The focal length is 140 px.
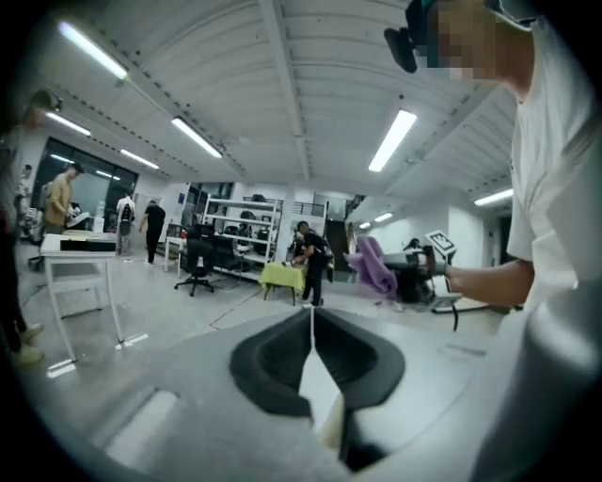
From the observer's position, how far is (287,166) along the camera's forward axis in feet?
11.04

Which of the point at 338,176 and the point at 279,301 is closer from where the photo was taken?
the point at 279,301

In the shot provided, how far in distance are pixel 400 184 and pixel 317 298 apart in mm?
3353

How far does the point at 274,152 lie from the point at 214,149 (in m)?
1.23

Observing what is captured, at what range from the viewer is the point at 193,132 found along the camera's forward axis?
160.8cm

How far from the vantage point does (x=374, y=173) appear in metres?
3.05

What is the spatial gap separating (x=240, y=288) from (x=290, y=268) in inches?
49.85

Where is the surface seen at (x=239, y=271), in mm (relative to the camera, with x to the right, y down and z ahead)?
(-1667, 797, 3125)

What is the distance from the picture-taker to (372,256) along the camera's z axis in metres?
0.26

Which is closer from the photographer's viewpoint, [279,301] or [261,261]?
[279,301]

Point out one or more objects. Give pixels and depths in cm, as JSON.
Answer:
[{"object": "yellow-covered table", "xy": [280, 276], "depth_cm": 239.2}, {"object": "cloth", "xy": [372, 268], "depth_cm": 24.9}]

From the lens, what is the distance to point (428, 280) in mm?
238

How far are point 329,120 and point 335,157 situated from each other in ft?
3.32

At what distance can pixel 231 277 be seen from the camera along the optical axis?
3.25 m

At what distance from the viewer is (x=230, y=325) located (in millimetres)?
1463

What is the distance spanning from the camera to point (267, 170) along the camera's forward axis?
3735mm

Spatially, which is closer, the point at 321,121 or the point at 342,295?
the point at 321,121

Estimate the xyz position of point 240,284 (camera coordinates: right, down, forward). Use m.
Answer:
(-1.547, 1.045, 2.904)
